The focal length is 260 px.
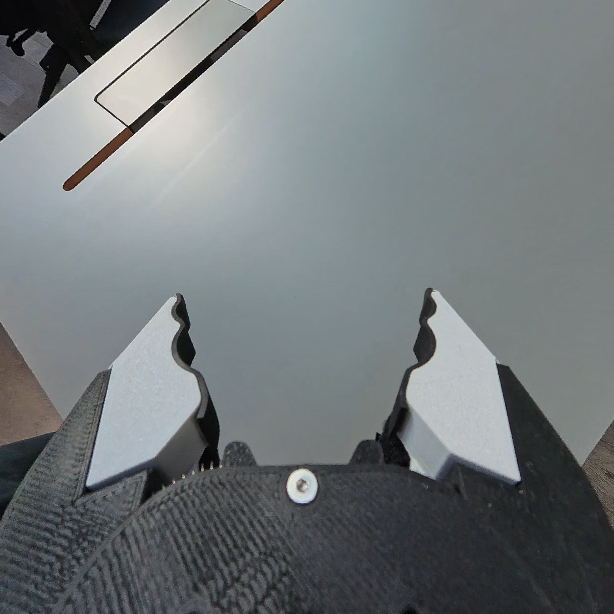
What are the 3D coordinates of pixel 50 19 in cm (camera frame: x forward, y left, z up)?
(84.6, 84.4, 94.3)

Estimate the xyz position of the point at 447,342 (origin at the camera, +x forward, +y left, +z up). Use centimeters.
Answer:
(9.1, -5.0, -1.3)

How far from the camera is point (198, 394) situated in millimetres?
73

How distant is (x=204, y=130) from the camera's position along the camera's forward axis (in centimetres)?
33.1

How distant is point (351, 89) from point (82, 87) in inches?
15.92

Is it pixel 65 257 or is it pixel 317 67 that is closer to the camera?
pixel 65 257

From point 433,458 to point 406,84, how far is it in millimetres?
399

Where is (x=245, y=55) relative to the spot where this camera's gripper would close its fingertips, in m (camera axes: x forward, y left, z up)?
(0.206, 0.084, 0.337)

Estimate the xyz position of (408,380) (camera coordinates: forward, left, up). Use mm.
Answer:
(78, -31, -22)

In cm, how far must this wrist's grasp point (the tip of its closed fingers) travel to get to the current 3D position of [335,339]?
9.9

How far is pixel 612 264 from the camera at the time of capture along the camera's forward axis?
0.730ft

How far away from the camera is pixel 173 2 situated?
1.362 feet

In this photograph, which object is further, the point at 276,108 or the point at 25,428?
the point at 25,428

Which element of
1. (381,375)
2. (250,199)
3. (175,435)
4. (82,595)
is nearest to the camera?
(82,595)

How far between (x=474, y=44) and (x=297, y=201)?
292 mm

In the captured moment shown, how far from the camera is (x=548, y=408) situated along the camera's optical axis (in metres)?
0.201

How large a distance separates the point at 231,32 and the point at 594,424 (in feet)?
2.027

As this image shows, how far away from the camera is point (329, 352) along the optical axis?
0.773 feet

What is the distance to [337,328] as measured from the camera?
24.1 cm

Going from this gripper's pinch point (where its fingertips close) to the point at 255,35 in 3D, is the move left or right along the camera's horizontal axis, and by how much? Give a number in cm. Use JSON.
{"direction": "left", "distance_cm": 7.2}

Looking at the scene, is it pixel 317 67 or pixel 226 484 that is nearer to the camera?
pixel 226 484

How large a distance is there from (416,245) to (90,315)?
35.0 centimetres

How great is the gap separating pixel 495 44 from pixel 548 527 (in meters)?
0.470

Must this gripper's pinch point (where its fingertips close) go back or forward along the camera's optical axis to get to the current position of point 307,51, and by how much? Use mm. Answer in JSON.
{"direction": "forward", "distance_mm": 192}

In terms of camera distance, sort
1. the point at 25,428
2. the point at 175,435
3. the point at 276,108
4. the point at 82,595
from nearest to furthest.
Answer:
the point at 82,595, the point at 175,435, the point at 276,108, the point at 25,428

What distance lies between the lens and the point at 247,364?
24.3 centimetres

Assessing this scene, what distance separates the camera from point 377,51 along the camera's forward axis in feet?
1.073
